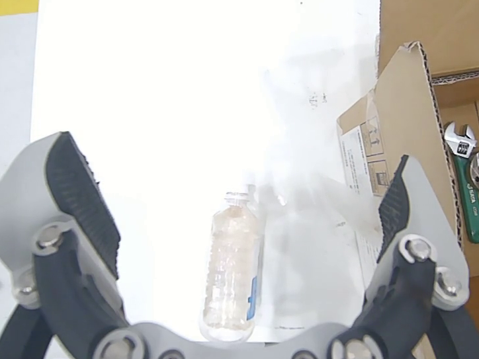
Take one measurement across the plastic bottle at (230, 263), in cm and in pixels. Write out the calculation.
Actual span ≈ 6.1 cm
Endpoints: (209, 261), (258, 266)
Span in the image = sqrt((258 - 209)^2 + (266 - 261)^2) = 49 px
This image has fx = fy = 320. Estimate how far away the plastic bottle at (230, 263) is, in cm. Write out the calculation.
Depth = focal length * actual span / span in the image = 320 * 6.1 / 49 = 39.8 cm
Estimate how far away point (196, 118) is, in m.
0.44
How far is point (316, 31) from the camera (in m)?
0.45
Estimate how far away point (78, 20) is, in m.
0.47
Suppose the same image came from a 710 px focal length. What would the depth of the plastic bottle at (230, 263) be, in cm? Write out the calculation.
Depth = focal length * actual span / span in the image = 710 * 6.1 / 49 = 88.4 cm
